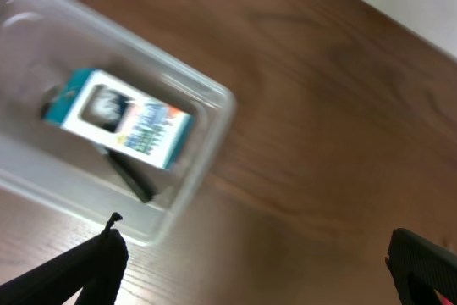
Query: left/right distance from the fingertips to the container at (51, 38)
Give it in metres. No need to be exact.
Result: The sideways correction needed to align the end effector with the container is 0.26 m left.
Query: For the hand to aim right at the container, up or down according to its camera?
Result: In image space, the end effector points at the container after moving up.
Query: What's the approach-axis offset to the container from the fingertips, in metres? No need to be exact.
Result: For the fingertips to be even with the container, the arm must advance 0.30 m.
